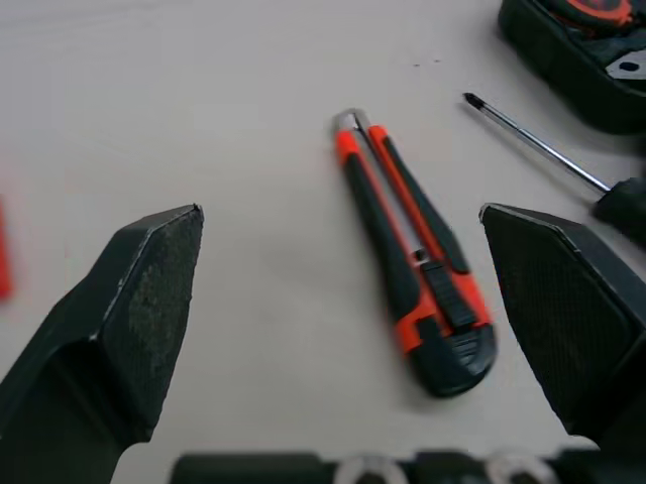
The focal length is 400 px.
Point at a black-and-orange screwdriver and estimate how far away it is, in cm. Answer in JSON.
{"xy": [442, 322], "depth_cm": 15.6}
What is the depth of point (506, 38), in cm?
29.3
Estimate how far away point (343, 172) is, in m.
0.218
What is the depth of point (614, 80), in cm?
22.4
